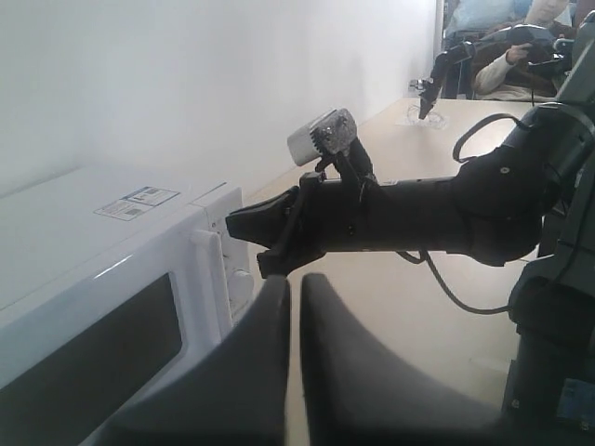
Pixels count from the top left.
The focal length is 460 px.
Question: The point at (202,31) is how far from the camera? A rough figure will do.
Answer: Somewhere near 95 centimeters.

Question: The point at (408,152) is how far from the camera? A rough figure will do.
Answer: Somewhere near 149 centimeters.

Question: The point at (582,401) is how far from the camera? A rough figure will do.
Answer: Somewhere near 50 centimeters.

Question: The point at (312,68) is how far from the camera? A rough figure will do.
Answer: Somewhere near 137 centimeters.

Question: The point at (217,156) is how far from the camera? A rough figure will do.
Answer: Somewhere near 107 centimeters.

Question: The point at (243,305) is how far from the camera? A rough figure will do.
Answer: Somewhere near 68 centimeters.

